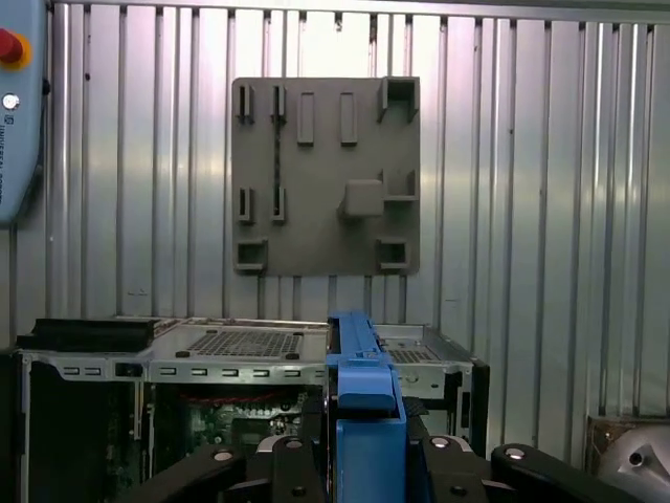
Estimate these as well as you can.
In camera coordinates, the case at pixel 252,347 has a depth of 33.9 cm.
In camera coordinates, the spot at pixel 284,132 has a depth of 45.7 cm.
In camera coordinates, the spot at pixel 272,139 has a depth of 45.7 cm.
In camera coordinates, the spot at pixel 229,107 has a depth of 46.4 cm.
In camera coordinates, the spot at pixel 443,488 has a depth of 9.3 cm.
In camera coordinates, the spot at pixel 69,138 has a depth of 46.2 cm.
